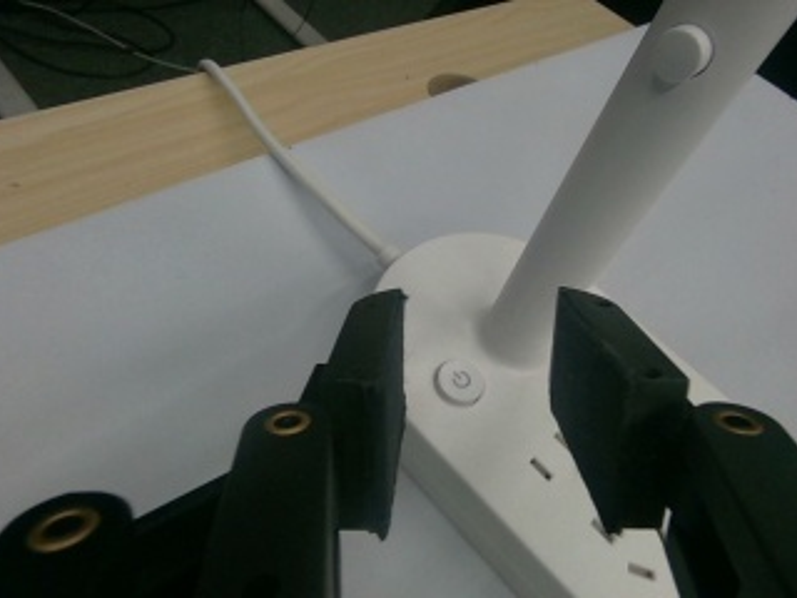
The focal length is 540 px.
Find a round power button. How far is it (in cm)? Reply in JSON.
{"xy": [459, 382], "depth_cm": 17.3}
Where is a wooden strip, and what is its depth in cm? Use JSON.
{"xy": [90, 160], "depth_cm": 26.1}
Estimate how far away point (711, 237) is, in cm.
30.2
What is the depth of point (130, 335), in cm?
19.1
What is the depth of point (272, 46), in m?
1.590
